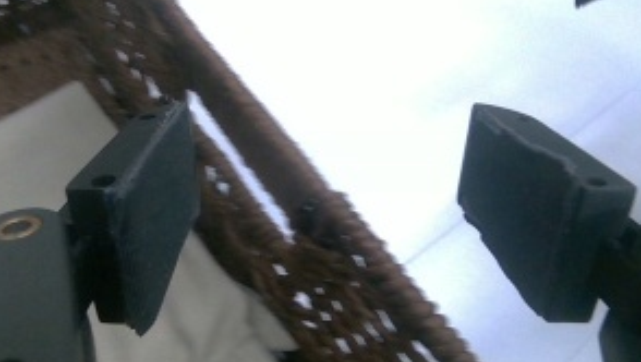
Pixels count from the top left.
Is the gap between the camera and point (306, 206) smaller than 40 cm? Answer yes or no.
yes

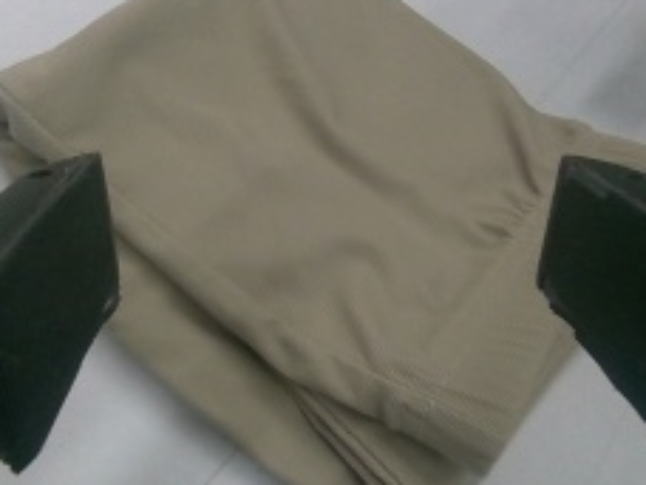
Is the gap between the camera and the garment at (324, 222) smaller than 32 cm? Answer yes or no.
yes

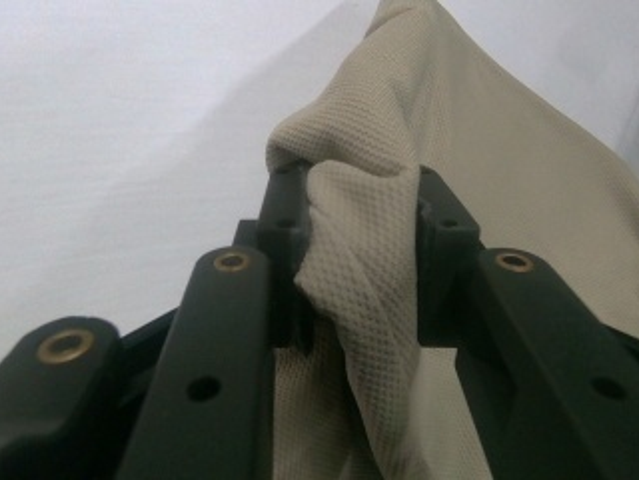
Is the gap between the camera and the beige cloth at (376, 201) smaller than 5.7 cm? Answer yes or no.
no

